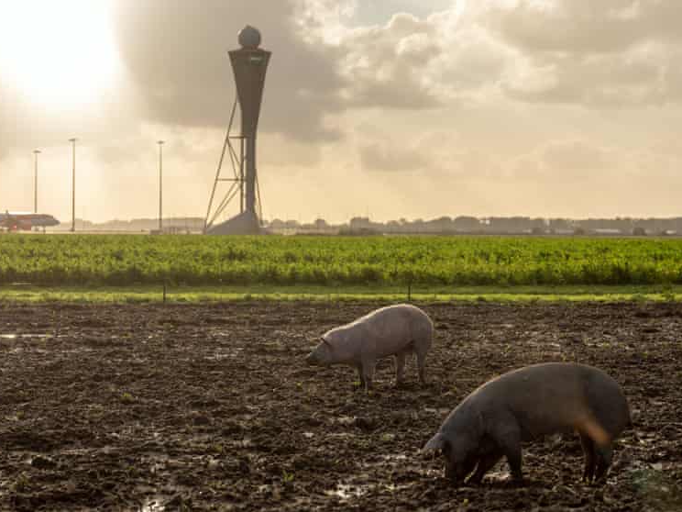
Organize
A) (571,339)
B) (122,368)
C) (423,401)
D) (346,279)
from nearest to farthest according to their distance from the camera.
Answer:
(423,401) < (122,368) < (571,339) < (346,279)

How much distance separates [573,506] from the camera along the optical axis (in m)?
8.22

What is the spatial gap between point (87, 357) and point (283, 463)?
369 inches

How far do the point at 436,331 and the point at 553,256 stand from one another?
102ft

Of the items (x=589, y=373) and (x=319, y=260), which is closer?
(x=589, y=373)

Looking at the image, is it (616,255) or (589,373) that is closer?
(589,373)

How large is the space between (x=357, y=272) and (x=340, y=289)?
2.58 m

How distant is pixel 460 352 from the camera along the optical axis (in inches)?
734

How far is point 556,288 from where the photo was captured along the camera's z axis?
130 ft

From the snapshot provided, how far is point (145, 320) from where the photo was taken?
25.3 meters

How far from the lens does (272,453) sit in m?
10.7

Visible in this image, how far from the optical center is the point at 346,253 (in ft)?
169

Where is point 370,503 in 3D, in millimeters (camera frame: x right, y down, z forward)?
(299, 2476, 8668)

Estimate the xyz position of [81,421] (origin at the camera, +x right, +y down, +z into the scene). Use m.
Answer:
(-3.71, 2.37, 12.43)

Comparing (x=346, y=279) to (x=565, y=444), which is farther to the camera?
(x=346, y=279)

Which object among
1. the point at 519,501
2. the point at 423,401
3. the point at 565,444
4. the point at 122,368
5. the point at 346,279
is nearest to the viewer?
the point at 519,501

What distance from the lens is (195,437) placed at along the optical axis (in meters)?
11.6

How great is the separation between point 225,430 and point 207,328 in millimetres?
11986

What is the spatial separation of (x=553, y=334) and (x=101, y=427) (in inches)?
521

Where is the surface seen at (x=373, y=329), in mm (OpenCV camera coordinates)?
(537, 1216, 14243)

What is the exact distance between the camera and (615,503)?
8.31 meters

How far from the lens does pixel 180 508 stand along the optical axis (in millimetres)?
8612

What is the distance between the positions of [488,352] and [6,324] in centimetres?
1383
